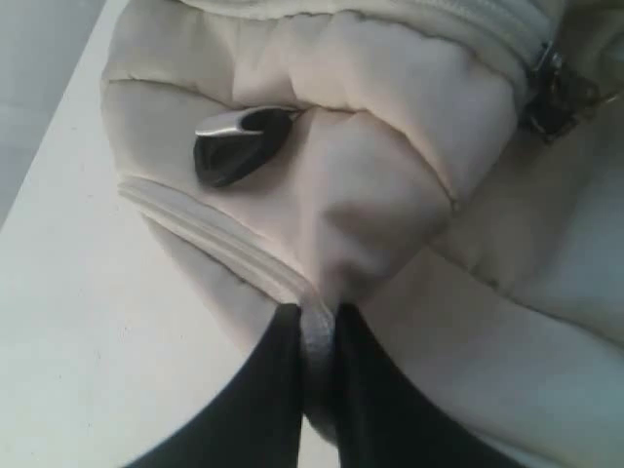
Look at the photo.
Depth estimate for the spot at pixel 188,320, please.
Maybe 42.5 cm.
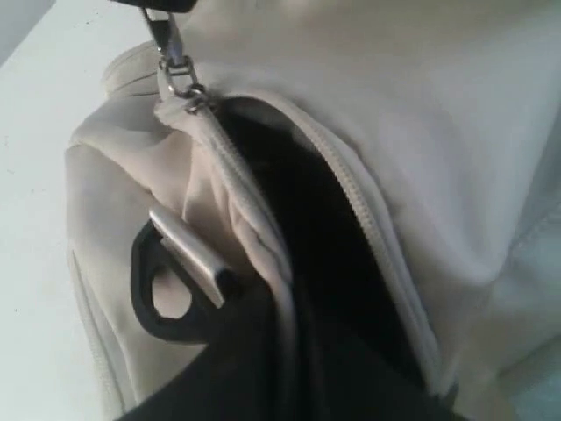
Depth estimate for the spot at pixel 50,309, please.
Maybe 41.3 cm.
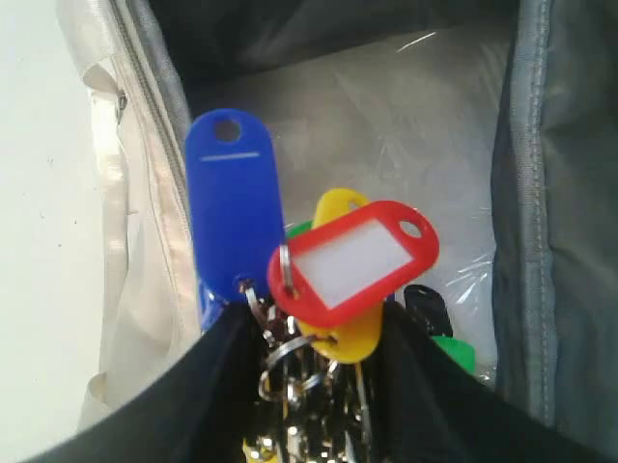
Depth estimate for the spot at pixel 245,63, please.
Maybe 27.8 cm.
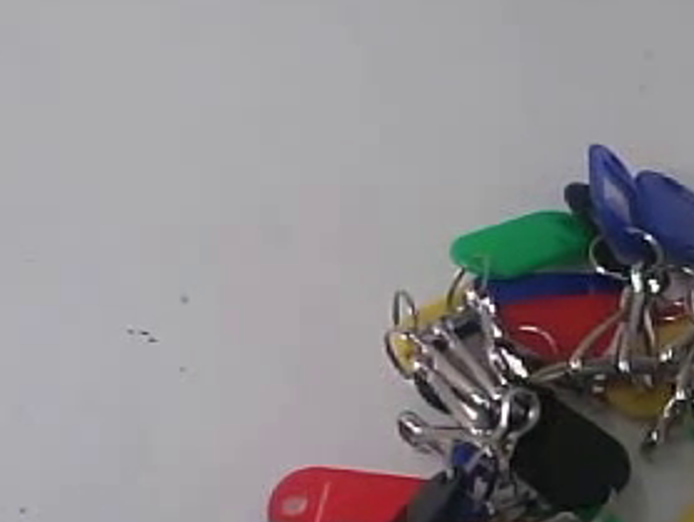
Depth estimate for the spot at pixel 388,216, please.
Maybe 35.6 cm.
